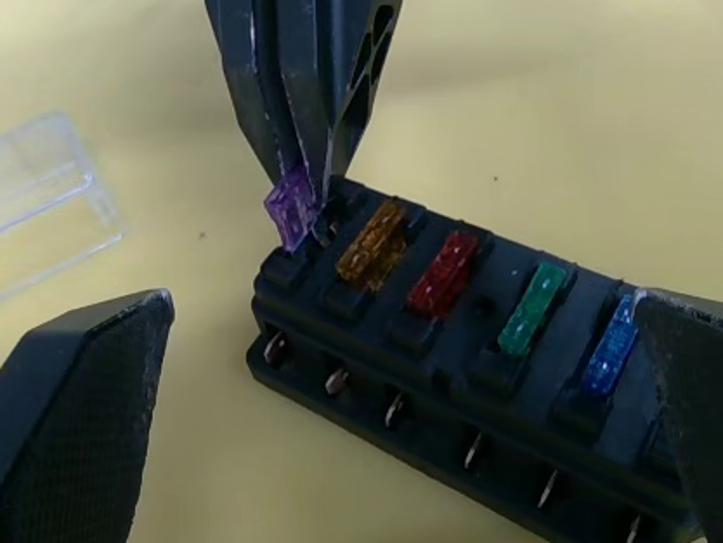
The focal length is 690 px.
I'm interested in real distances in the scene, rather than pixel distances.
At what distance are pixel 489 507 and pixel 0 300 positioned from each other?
0.135 meters

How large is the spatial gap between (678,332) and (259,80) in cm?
8.0

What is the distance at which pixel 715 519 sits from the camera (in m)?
0.083

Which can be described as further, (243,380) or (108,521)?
(243,380)

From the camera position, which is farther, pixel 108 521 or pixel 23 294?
pixel 23 294

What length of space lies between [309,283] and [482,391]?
0.043 meters

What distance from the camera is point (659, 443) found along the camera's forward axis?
4.53 inches

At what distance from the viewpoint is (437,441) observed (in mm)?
144

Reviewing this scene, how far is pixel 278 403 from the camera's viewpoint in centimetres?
16.2

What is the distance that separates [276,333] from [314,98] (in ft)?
0.196

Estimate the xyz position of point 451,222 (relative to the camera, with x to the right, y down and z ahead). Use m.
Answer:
(0.020, -0.011, 0.151)

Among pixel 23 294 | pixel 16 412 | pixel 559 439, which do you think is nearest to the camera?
pixel 16 412

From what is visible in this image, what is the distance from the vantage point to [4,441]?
0.061m

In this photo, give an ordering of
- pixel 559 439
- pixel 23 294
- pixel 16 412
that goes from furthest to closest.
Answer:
pixel 23 294 → pixel 559 439 → pixel 16 412

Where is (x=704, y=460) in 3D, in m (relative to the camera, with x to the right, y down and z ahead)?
(0.042, 0.023, 0.085)

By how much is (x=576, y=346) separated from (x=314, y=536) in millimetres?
66

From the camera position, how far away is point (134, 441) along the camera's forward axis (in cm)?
8.7

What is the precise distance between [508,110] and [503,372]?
0.356 feet

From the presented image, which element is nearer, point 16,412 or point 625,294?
point 16,412

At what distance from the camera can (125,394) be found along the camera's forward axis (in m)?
0.084

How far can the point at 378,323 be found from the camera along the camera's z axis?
139mm

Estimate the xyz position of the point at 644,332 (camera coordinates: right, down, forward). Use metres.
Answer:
(0.041, 0.009, 0.102)

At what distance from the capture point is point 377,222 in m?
0.150
